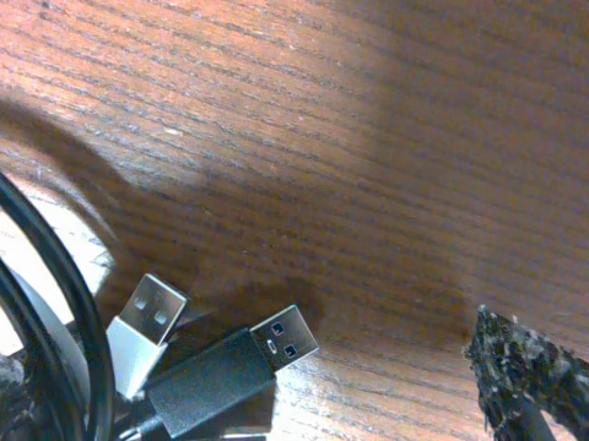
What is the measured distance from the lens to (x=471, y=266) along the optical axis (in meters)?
0.098

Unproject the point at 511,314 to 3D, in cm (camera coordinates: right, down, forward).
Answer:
(5.3, 2.3, 10.0)

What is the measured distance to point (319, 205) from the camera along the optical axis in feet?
0.306

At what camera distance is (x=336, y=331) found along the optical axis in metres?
0.098

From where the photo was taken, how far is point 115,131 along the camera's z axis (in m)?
0.088

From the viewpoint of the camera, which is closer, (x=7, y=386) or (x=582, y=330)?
(x=7, y=386)

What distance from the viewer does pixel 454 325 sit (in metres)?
0.100

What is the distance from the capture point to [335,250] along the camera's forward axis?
0.095 m

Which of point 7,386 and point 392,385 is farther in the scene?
point 392,385

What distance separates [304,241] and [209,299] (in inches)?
1.06

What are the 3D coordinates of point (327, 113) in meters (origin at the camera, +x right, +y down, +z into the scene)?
(0.007, -0.024, 0.090)

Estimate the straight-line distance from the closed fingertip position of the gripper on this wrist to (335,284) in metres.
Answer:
0.024

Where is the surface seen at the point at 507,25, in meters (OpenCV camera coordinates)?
(0.047, -0.043, 0.090)

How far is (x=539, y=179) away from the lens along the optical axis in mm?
95

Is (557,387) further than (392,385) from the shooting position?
No

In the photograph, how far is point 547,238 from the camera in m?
0.098

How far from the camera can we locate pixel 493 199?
96 millimetres

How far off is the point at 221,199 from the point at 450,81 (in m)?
0.058

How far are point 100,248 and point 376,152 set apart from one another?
6.8cm

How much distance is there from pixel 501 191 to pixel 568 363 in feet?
0.126

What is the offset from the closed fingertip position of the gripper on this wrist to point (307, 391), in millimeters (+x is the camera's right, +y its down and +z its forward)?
(8, 9, 6)

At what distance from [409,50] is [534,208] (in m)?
0.048

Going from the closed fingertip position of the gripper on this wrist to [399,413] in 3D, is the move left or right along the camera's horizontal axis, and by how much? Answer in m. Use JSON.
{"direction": "right", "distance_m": 0.031}
